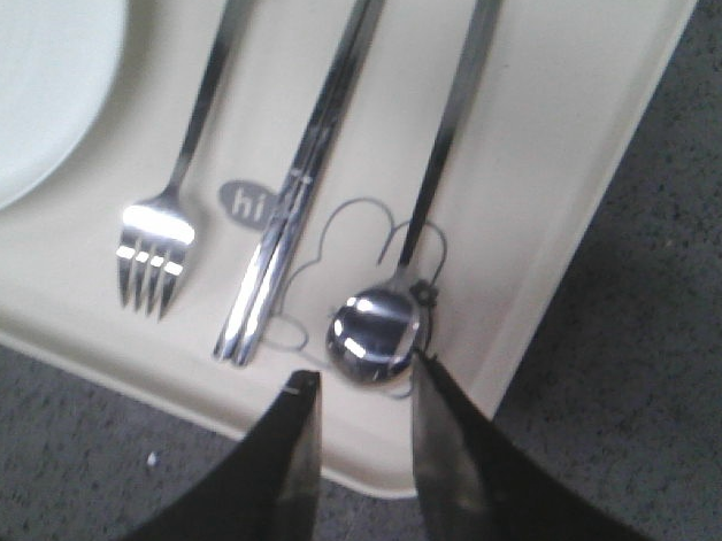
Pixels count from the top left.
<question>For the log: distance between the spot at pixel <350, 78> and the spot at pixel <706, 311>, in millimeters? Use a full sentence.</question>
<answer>The spot at pixel <350, 78> and the spot at pixel <706, 311> are 163 mm apart.</answer>
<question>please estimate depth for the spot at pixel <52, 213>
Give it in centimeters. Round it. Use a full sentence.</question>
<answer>The z-distance from the camera to the spot at pixel <52, 213> is 21 cm.</answer>
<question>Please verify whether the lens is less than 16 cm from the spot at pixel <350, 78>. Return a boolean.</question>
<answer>False</answer>
